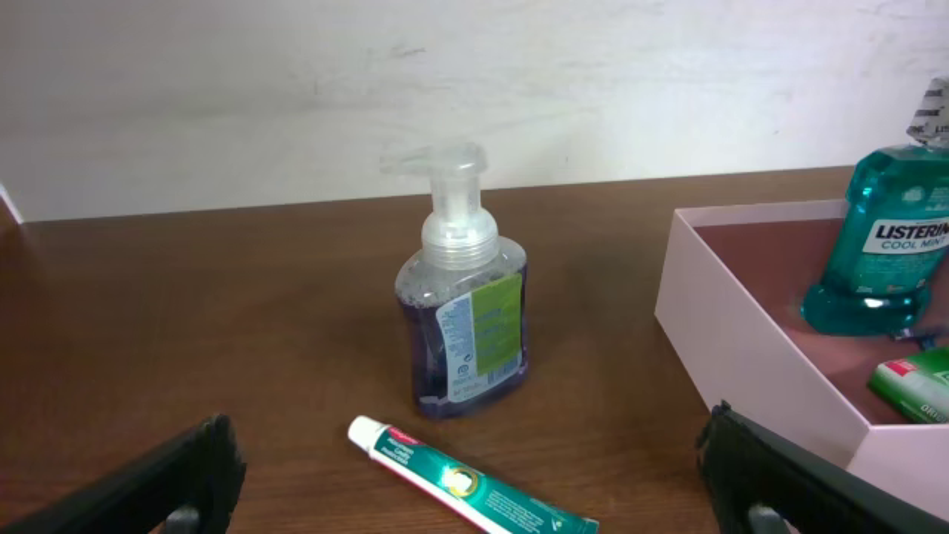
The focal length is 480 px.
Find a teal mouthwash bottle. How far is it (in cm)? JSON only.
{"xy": [868, 298], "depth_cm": 32.8}
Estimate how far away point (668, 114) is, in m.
0.581
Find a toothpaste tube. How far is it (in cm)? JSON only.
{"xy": [472, 487], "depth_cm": 24.7}
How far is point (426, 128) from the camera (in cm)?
57.3
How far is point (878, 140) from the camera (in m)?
0.611
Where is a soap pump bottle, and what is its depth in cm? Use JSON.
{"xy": [463, 276], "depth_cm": 25.5}
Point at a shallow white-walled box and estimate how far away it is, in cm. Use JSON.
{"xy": [749, 251], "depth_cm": 34.8}
